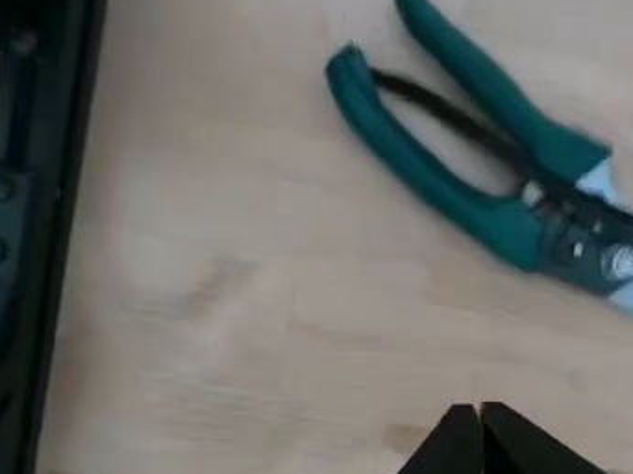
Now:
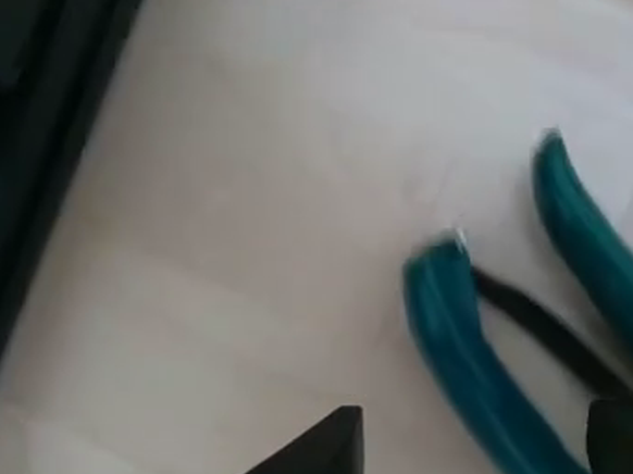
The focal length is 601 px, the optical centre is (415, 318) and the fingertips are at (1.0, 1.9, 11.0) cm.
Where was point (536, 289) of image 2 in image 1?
[414, 75]
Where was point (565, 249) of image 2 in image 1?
[425, 43]
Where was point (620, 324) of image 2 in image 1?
[470, 86]
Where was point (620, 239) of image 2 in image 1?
[457, 29]
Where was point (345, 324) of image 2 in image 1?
[293, 118]
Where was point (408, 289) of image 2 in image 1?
[330, 82]
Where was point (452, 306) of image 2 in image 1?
[360, 87]
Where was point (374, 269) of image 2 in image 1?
[304, 78]
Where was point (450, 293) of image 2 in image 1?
[357, 79]
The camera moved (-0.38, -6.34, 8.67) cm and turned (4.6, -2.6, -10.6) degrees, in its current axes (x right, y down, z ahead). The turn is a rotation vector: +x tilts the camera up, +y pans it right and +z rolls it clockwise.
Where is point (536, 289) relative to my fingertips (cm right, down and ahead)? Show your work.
Same point in image 1: (414, 75)
Lens distortion: small
Corrected for the turn = (414, 75) rotated by (-4.6, 2.6, 10.6) degrees = (480, 135)
Shift in y = 135 − 289 = -154 px
Pixels from centre = 135 − 318 = -183 px
Depth = (focal length × move down − pixels from centre × move ahead) / shift = (601 × (-6.34) − (-183) × 8.67) / (-154) = (-3810.34 − (-1586.61)) / (-154) = -2223.73 / (-154) = 14.4 cm
Right of the camera = (x − centre x) × depth / focal length = (536 − 415) × 14.4 / 601 = 2.9 cm
Down from the camera = (y − centre y) × depth / focal length = (289 − 318) × 14.4 / 601 = -0.7 cm
From the fingertips = (right, down, depth) − fingertips = (2.9, -0.7, 14.4) − (1.0, 1.9, 11.0) = (1.9, -2.6, 3.4) cm
If I closed now, would that point be between the fingertips? no
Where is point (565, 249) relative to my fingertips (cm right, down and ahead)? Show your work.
Same point in image 1: (425, 43)
Lens distortion: small
Corrected for the turn = (425, 43) rotated by (-4.6, 2.6, 10.6) degrees = (496, 107)
Shift in y = 107 − 249 = -142 px
Pixels from centre = 107 − 318 = -211 px
Depth = (focal length × move down − pixels from centre × move ahead) / shift = (601 × (-6.34) − (-211) × 8.67) / (-142) = (-3810.34 − (-1829.37)) / (-142) = -1980.97 / (-142) = 14.0 cm
Right of the camera = (x − centre x) × depth / focal length = (565 − 415) × 14.0 / 601 = 3.5 cm
Down from the camera = (y − centre y) × depth / focal length = (249 − 318) × 14.0 / 601 = -1.6 cm
From the fingertips = (right, down, depth) − fingertips = (3.5, -1.6, 14.0) − (1.0, 1.9, 11.0) = (2.5, -3.5, 3.0) cm
If I closed now, would that point be between the fingertips? no
